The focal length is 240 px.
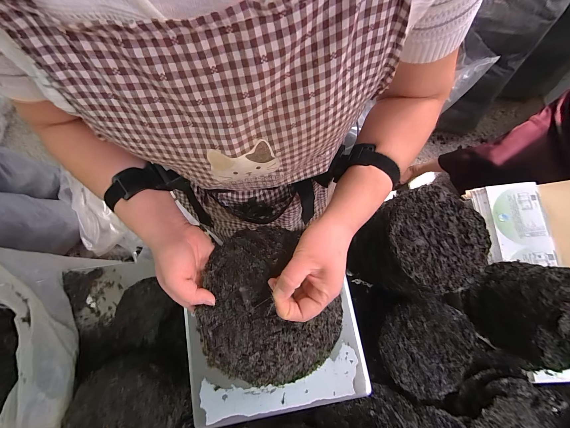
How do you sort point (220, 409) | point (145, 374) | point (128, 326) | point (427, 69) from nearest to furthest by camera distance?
point (427, 69), point (220, 409), point (145, 374), point (128, 326)

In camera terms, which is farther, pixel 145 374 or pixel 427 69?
pixel 145 374

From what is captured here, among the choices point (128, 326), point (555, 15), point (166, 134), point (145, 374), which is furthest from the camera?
point (555, 15)

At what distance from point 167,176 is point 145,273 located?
497 millimetres

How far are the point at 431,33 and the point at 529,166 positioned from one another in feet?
3.282

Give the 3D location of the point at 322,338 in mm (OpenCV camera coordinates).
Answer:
(51, 168, 324)

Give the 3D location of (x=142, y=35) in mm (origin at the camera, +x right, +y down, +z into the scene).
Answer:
(-85, -106, 143)

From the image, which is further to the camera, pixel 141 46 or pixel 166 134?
pixel 166 134

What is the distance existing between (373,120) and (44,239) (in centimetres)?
123.8

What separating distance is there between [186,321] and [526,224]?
85.8 centimetres

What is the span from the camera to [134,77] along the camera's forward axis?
0.552 feet

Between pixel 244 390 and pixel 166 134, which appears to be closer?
pixel 166 134

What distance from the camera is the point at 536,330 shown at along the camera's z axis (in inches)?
17.62

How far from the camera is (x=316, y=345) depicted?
0.316 meters

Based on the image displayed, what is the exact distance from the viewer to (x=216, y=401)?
0.433m

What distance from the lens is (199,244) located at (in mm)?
329

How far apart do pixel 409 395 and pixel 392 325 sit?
0.156 meters

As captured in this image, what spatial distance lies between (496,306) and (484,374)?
18.1 centimetres

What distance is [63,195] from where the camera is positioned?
121.3cm

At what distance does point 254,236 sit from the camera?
359 mm

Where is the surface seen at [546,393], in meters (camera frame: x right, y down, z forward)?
(0.660, 0.455, 0.606)

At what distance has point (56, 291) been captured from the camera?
24.38 inches

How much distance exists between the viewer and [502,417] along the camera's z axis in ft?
1.727
